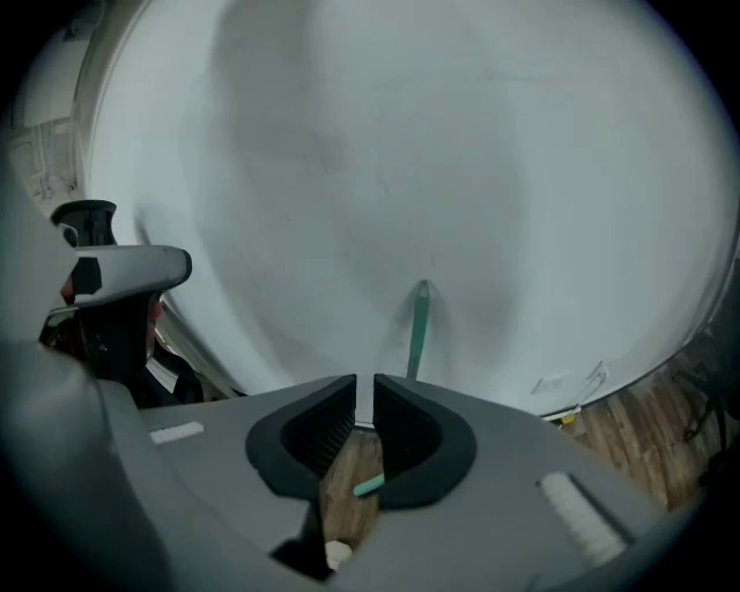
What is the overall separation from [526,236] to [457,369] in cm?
28.5

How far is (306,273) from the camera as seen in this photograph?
279mm

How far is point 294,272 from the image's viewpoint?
0.283m

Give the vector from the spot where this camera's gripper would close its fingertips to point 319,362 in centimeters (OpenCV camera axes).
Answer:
(-11.7, 11.9, 29.9)

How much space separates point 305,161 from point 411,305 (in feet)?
0.842

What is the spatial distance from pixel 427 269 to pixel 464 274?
5.4 centimetres

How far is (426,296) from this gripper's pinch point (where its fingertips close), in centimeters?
17.8

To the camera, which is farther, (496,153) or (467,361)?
(467,361)

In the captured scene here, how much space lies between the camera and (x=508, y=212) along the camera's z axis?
170 mm

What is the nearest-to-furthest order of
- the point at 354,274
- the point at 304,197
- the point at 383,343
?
1. the point at 304,197
2. the point at 354,274
3. the point at 383,343

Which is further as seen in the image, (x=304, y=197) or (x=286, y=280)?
(x=286, y=280)

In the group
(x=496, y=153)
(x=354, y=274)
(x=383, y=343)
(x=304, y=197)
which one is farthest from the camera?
(x=383, y=343)

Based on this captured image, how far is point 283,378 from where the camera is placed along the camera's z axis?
502 mm

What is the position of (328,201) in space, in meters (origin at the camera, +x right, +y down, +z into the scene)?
(-0.054, -0.120, 0.211)

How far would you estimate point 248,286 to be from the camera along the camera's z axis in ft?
1.073

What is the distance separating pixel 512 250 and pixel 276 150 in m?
0.345

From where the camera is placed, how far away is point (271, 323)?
369 millimetres

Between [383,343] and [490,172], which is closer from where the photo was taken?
[490,172]

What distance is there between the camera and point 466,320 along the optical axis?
0.884ft

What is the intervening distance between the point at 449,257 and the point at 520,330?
204mm

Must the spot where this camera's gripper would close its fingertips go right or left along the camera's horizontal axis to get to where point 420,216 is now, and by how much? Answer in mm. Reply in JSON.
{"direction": "right", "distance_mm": 69}

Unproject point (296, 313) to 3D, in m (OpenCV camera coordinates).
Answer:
(-0.148, 0.043, 0.335)

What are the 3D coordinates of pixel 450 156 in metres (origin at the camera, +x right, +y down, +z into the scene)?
(0.089, -0.152, 0.156)

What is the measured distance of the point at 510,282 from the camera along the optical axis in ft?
0.709

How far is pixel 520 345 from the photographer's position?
0.880 ft

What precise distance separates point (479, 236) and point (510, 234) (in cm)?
4.4

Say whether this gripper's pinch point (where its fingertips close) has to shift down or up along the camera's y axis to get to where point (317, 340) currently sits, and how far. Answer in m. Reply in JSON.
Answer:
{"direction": "down", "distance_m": 0.051}
